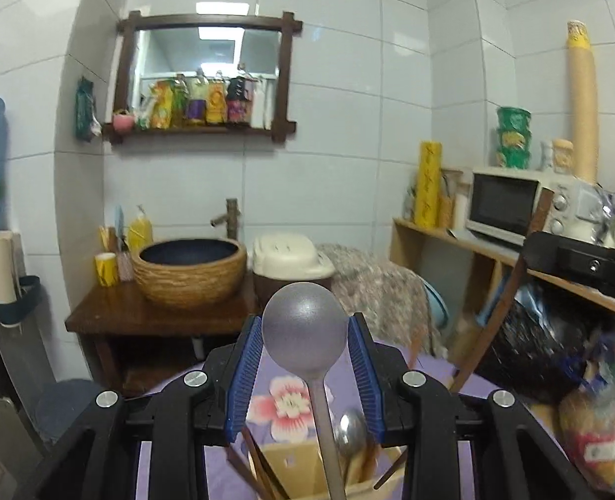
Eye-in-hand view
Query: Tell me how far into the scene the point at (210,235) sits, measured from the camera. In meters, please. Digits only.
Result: 1.180
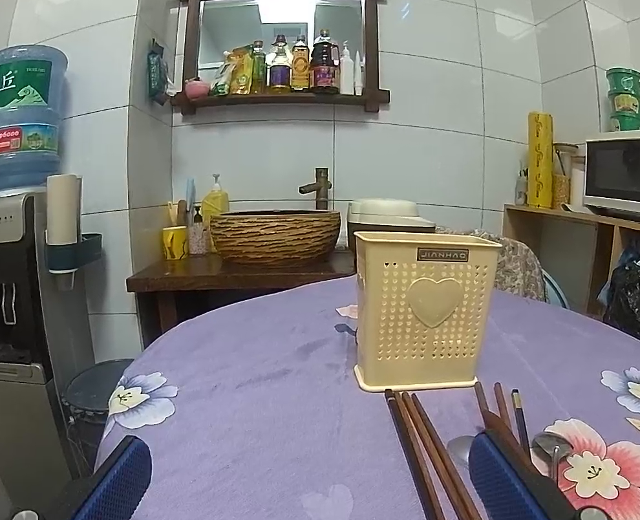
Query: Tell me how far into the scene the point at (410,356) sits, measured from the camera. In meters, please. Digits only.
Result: 0.382
